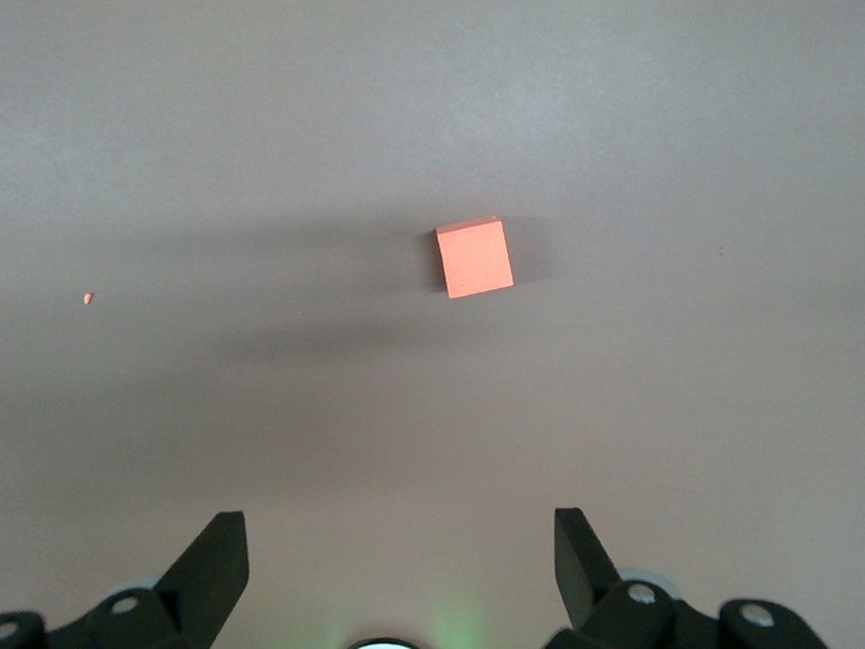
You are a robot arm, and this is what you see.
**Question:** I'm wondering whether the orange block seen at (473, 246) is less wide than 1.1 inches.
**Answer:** no

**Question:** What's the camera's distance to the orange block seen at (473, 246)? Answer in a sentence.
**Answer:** The camera sees the orange block seen at (473, 246) at a depth of 18.1 inches.

